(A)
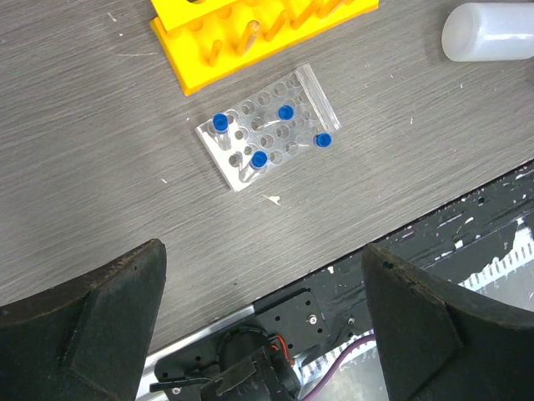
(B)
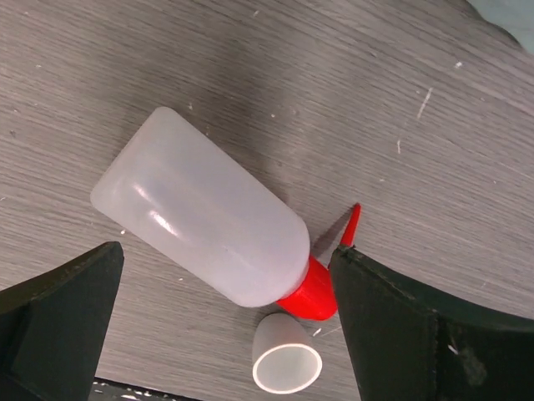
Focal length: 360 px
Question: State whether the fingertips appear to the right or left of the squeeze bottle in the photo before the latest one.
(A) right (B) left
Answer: B

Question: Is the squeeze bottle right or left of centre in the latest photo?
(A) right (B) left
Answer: B

